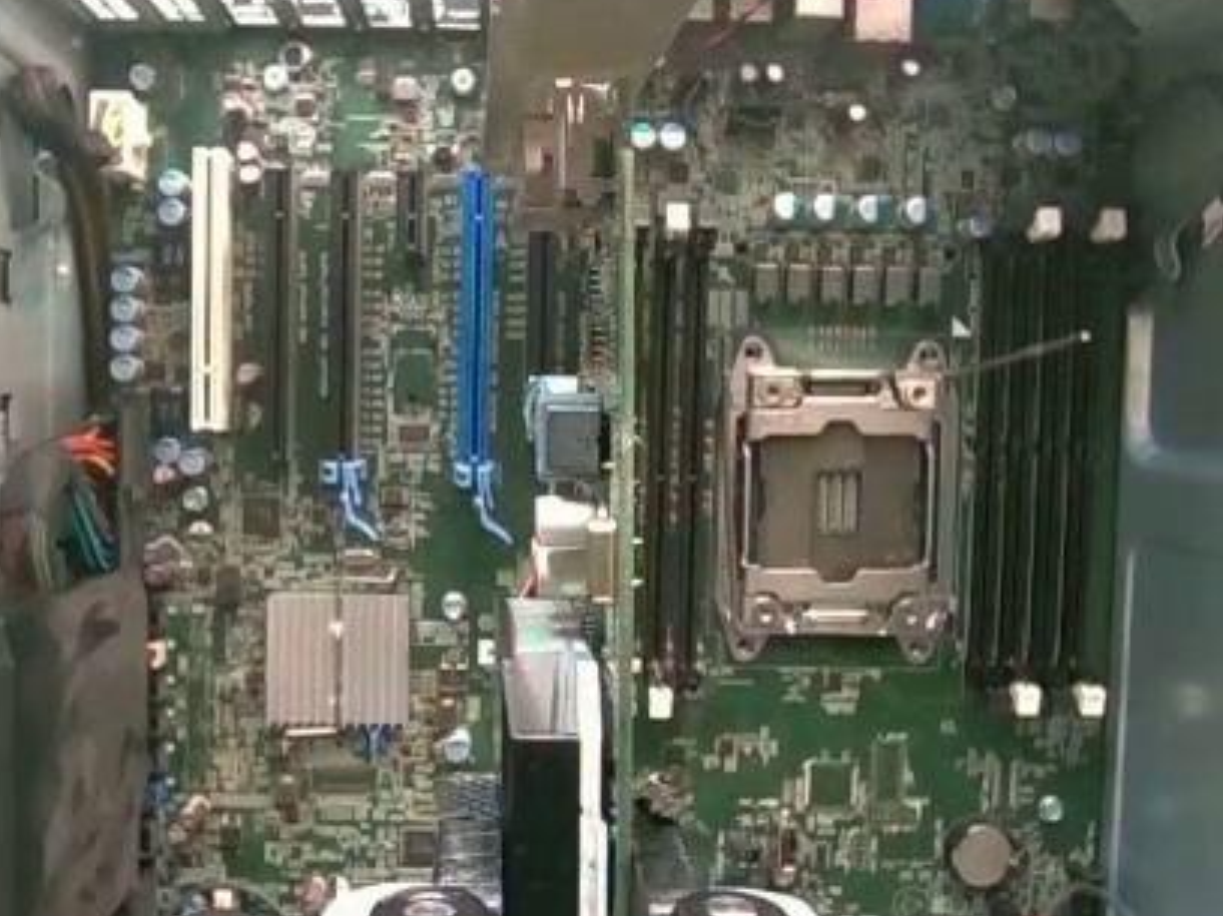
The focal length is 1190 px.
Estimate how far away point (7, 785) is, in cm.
26.2
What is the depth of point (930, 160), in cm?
37.4
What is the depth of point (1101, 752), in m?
0.384
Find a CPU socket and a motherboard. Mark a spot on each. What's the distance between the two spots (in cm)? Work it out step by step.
CPU socket: pixel (836, 458), depth ≈ 37.6 cm
Motherboard: pixel (821, 358), depth ≈ 37.6 cm
Offset across the image ≈ 3.2 cm
Depth offset = 37.6 − 37.6 = 0.0 cm
Distance = √(offset across the image² + depth offset²) = √(3.2² + 0.0²) = 3.2 cm
